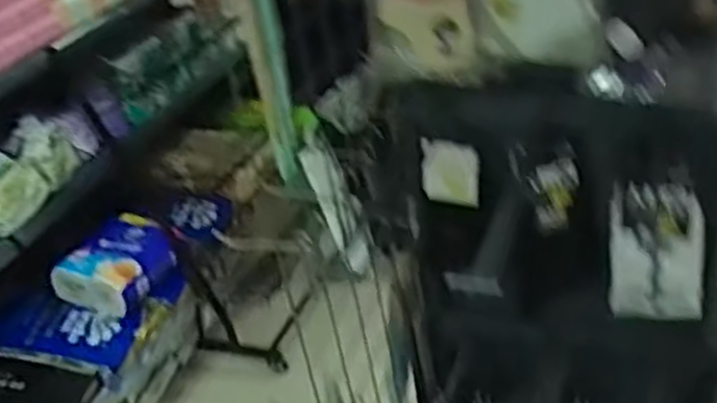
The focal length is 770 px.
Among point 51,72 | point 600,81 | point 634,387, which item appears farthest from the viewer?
point 51,72

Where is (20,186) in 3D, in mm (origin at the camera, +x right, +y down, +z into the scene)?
(-849, -44, 2077)

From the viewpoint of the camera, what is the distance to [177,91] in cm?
251.1

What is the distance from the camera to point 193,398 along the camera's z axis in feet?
7.797

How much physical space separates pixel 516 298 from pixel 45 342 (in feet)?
5.231

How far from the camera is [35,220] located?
6.974 ft

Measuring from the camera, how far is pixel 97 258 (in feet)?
7.269

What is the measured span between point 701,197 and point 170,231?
1827mm

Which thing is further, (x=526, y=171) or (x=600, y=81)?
(x=526, y=171)

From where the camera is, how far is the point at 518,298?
952 millimetres

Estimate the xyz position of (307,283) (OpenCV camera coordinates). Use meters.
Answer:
(-0.151, 0.255, 2.492)

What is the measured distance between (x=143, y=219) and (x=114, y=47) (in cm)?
50.9

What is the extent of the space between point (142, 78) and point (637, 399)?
5.926ft

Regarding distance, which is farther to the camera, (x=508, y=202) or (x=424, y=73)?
(x=508, y=202)

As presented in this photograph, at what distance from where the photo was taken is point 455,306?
1059mm

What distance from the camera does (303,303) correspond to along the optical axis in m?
2.567

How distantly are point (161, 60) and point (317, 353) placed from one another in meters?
1.044

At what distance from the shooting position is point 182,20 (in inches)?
99.00

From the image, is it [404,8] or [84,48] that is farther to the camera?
[84,48]

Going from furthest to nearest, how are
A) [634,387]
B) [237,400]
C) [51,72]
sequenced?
1. [237,400]
2. [51,72]
3. [634,387]

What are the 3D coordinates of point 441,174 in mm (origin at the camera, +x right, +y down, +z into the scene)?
(95, -31, 869)

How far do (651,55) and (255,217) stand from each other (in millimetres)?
2007

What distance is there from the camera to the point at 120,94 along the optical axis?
2.275 metres
